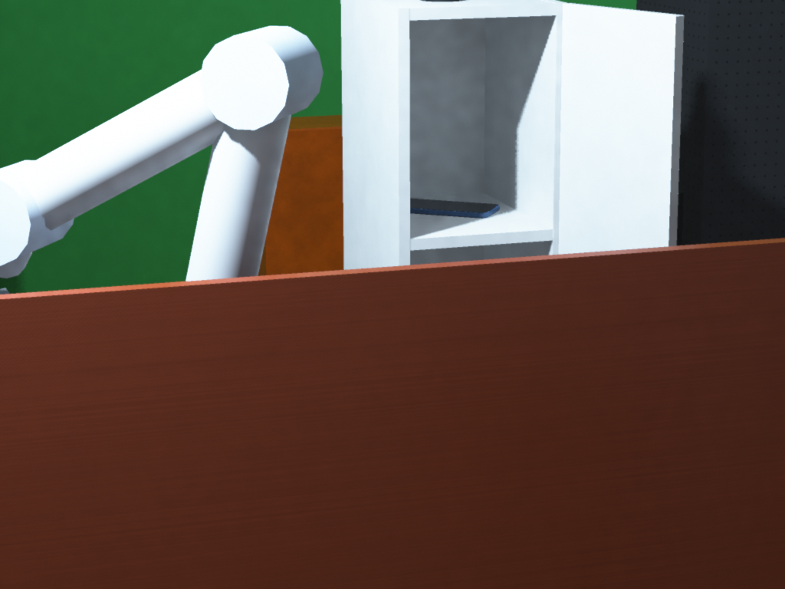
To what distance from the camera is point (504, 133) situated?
2708 mm

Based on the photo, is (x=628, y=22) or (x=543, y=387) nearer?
(x=543, y=387)

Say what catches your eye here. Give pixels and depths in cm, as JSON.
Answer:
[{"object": "phone", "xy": [452, 208], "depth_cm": 265.6}]

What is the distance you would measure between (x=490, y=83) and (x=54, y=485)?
1.078 m

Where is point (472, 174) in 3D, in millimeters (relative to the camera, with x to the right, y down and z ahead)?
(122, -182, 2799)

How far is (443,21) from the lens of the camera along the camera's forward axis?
2.730 metres

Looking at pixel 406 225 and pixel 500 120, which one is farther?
pixel 500 120

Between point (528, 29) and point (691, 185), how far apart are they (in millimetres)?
783

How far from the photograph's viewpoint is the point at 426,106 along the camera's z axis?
2753 millimetres

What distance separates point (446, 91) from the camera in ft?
9.043

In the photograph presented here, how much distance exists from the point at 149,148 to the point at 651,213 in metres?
0.682

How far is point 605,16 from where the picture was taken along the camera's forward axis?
2.408 metres

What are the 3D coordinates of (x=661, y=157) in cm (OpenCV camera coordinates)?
(34.5, -17.5, 235.5)

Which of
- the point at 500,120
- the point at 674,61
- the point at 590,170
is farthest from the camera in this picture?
the point at 500,120

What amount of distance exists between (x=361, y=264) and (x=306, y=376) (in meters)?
0.690

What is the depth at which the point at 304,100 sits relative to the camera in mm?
2099

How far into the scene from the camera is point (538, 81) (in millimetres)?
2560

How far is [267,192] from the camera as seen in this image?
6.915 ft
